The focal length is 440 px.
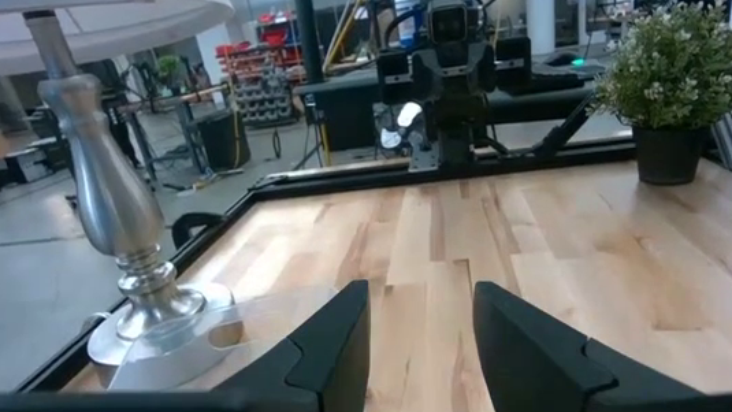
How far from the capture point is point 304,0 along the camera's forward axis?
121.2 cm

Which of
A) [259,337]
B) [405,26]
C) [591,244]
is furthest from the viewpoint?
[405,26]

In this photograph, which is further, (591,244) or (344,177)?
(344,177)

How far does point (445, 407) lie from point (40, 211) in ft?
13.35

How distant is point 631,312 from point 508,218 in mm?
212

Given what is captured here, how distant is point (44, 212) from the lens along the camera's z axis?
341.1cm

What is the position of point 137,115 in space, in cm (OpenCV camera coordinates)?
(-212.7, -83.9, 422.7)

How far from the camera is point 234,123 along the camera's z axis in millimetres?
4136

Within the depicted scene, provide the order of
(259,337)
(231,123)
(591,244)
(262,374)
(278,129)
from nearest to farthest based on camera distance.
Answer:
(262,374)
(259,337)
(591,244)
(231,123)
(278,129)

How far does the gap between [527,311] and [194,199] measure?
3.62 metres

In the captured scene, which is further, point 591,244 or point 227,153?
point 227,153

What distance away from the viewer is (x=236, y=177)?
3.71 meters

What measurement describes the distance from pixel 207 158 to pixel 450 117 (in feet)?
12.67

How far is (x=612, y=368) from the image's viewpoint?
62 millimetres

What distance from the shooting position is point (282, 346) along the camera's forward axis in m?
0.07

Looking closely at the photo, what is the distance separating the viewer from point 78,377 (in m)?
0.39

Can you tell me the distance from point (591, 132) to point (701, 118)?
22.4 cm

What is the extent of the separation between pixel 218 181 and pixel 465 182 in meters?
3.35

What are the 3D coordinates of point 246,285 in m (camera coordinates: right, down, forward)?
(-0.137, 0.092, 0.514)

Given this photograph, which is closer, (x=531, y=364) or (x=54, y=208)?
(x=531, y=364)

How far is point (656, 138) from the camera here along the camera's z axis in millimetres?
545

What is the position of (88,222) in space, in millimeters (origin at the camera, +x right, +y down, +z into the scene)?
(-223, 13, 361)

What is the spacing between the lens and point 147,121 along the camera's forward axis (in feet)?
14.01
